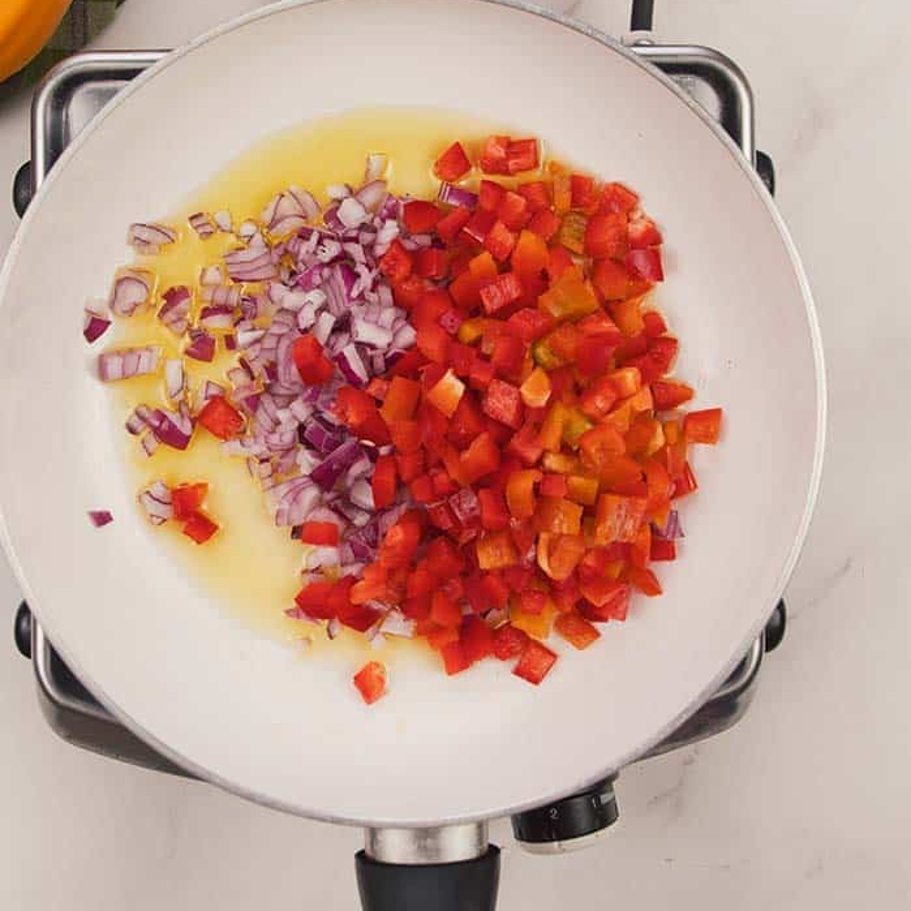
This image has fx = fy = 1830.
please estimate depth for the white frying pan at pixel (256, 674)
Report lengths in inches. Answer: 25.5 inches
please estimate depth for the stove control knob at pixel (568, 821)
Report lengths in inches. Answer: 24.6 inches
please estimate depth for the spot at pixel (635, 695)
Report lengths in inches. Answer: 24.6 inches
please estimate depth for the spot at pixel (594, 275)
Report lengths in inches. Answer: 25.0 inches
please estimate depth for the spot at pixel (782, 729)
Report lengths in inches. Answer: 28.2 inches
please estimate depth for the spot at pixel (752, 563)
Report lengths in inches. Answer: 24.4 inches
